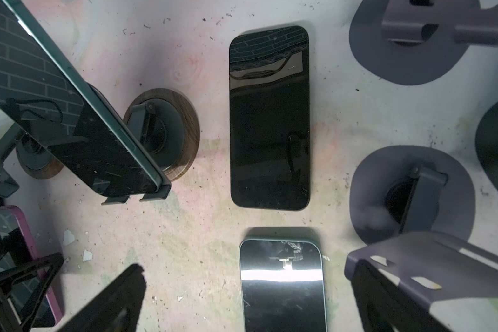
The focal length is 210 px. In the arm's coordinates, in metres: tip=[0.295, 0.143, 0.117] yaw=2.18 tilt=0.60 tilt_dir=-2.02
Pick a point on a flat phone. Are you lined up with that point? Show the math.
Flat phone: pixel (269, 116)
Going straight down, the gripper lands at: (279, 214)
Error right in the image ≈ -0.007 m
Error up in the image ≈ 0.083 m
Image right, in the arm's axes = (cos(yaw), sin(yaw)) = (cos(2.18), sin(2.18)) = (-0.572, 0.820)
Image up, in the arm's axes = (-sin(yaw), cos(yaw)) = (-0.820, -0.572)
Move = error right × image right + error up × image up = -0.007 × (-0.572, 0.820) + 0.083 × (-0.820, -0.572) = (-0.064, -0.053) m
Target = tip + move = (0.295, 0.143) + (-0.064, -0.053) = (0.231, 0.090) m
Distance to move = √((-0.064)² + (-0.053)²) = 0.083 m
Lined up (within 0.02 m)? 0.083 ≥ 0.02, so no
